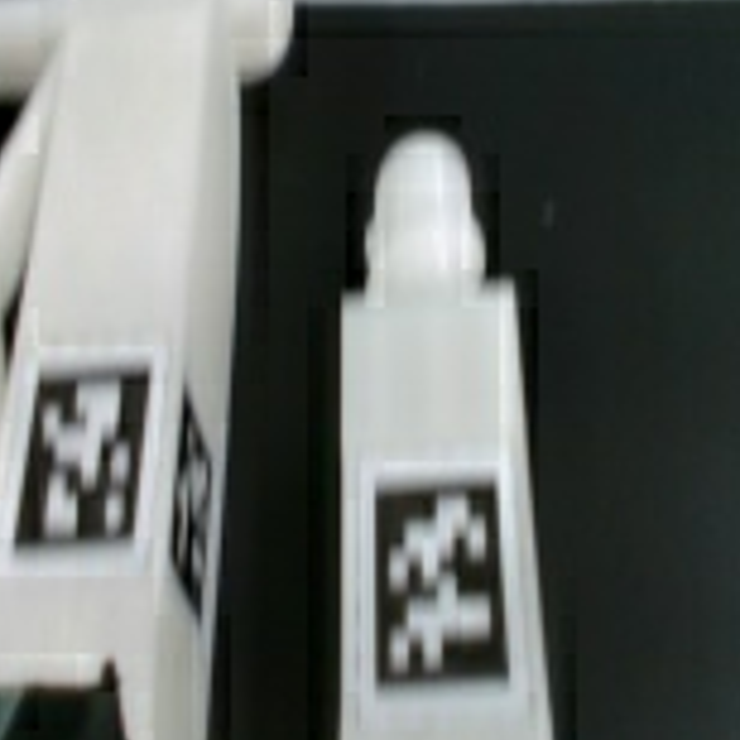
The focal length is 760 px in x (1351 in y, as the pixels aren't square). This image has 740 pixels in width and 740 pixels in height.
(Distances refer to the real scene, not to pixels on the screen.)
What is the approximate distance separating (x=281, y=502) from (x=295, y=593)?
12mm

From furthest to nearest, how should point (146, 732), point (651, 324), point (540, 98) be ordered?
point (540, 98), point (651, 324), point (146, 732)

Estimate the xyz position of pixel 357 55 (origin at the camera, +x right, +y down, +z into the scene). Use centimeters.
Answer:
(-0.3, -4.5, 19.3)

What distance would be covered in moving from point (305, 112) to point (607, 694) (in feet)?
0.341

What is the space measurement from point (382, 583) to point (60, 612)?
0.161ft

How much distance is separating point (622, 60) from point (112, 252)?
0.124 metres

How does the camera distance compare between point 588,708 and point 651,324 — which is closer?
point 588,708

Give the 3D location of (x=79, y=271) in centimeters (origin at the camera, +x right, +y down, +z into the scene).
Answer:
(-5.3, -1.0, 13.9)

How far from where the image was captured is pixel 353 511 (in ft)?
0.404

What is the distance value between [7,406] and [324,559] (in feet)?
0.194

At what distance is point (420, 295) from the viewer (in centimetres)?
13.5

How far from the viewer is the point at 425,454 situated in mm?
125

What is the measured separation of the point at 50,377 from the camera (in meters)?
0.132

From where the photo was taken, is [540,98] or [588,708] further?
[540,98]

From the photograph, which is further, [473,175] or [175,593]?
[473,175]

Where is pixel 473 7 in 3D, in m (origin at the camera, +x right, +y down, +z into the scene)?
(0.027, -0.053, 0.196)

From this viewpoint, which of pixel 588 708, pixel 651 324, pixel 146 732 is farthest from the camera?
pixel 651 324

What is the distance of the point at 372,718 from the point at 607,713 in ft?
0.171

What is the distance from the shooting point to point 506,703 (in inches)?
4.39

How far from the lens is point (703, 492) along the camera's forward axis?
0.152 meters

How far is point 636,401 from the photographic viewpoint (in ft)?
0.521

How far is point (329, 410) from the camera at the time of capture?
163 mm

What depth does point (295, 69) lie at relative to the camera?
0.193 metres
